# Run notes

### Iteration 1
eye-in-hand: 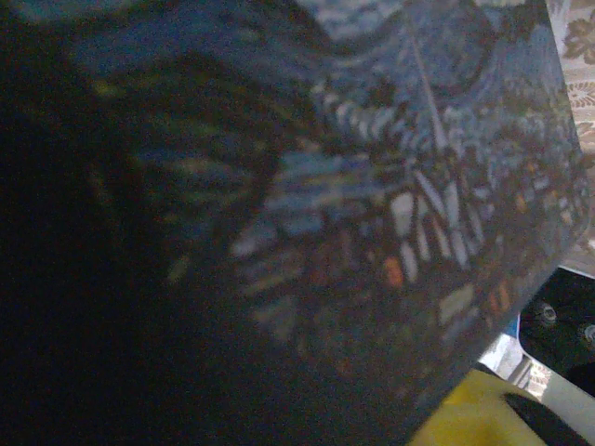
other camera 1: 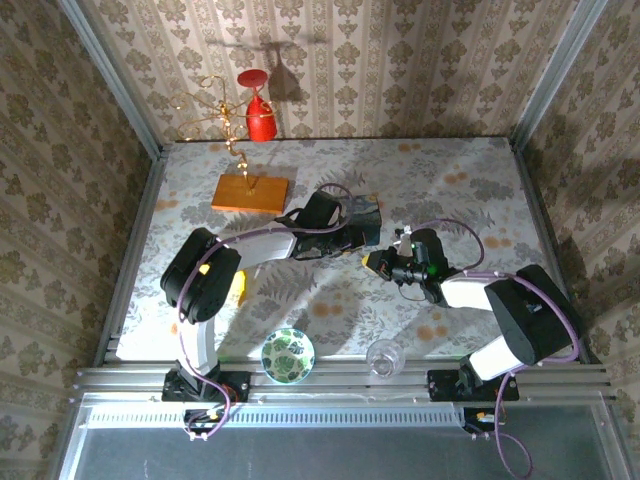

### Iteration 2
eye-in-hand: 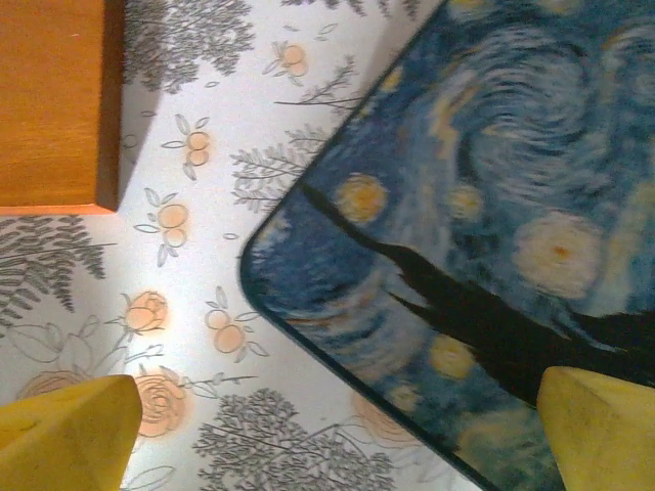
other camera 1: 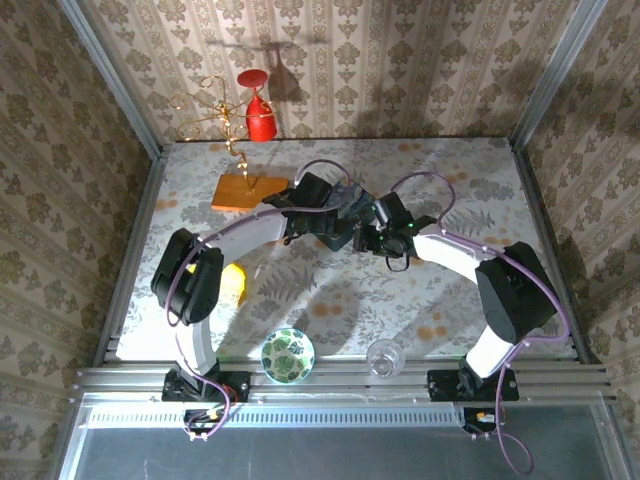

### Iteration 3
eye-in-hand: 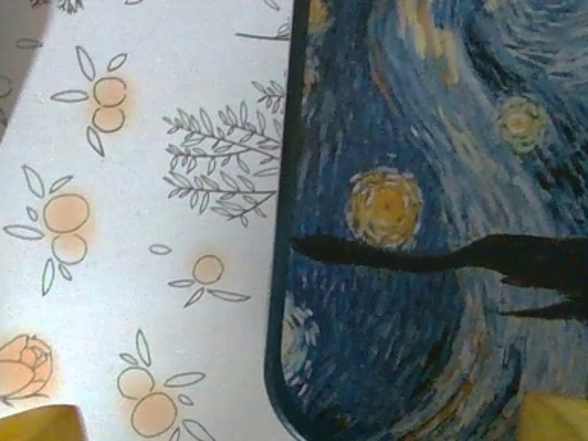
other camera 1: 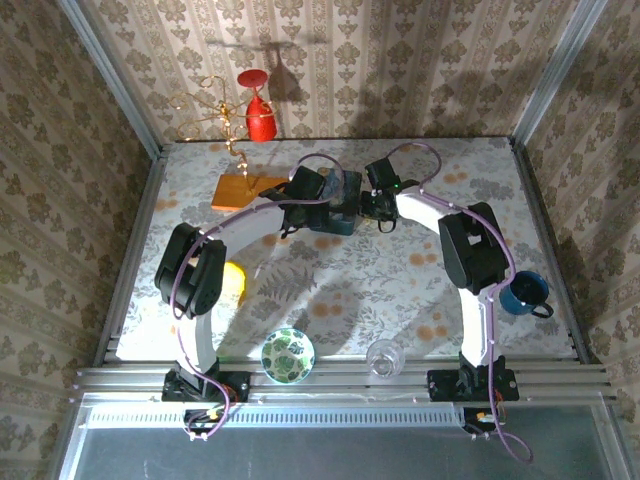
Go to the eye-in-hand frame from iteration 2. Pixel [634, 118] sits 11.0 centimetres from the camera.
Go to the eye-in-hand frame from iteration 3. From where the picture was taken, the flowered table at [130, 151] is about 17.0 centimetres away.
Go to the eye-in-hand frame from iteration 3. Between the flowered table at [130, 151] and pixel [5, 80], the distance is 4.2 centimetres.
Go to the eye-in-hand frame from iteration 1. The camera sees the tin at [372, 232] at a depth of 5.1 centimetres.
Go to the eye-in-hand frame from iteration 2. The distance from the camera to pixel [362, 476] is 16.9 centimetres.
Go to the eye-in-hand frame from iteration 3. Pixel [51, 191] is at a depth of 16.8 centimetres.
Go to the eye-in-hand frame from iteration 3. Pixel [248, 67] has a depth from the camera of 17.5 centimetres.
